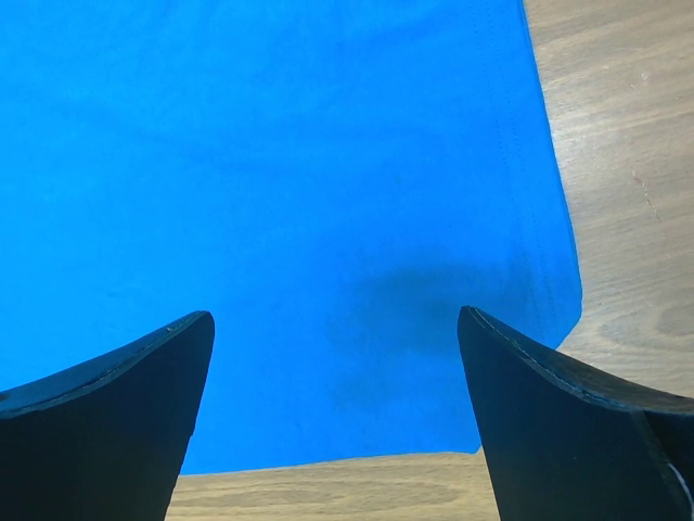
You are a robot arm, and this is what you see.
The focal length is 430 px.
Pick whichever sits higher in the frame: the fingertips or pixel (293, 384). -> the fingertips
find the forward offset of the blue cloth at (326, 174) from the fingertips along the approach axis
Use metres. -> 0.093 metres
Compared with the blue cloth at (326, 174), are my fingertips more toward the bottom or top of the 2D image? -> bottom
